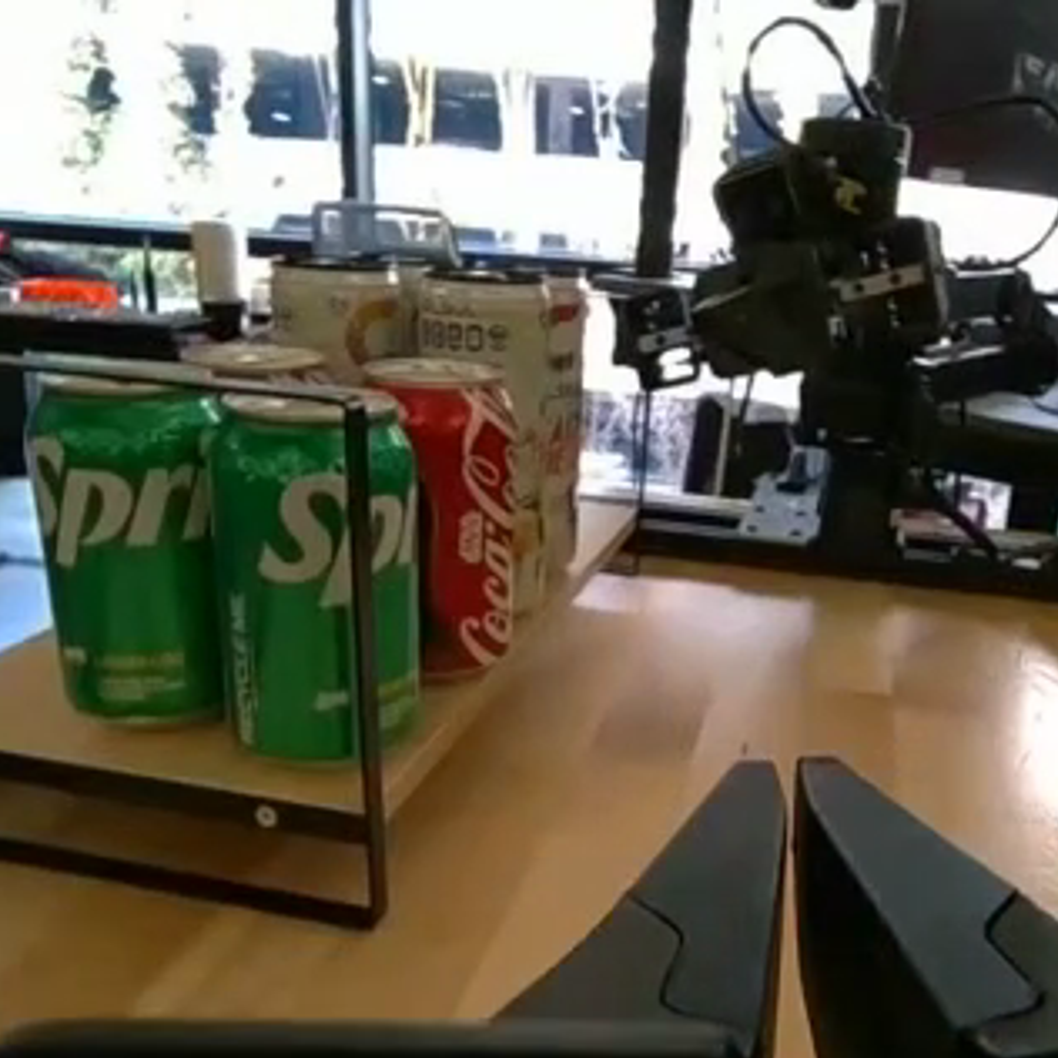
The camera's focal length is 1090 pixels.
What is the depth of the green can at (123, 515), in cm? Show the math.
Actual size ≈ 11.7 cm
Opposite edges: (120, 384), (129, 722)
Size in the image = √((129 − 120)² + (722 − 384)²) = 338 px
Depth = focal length × actual size ÷ size in the image = 1090 × 11.7 ÷ 338 = 37.7 cm
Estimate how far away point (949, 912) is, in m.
0.072
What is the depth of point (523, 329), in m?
0.465
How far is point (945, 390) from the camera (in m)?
0.769
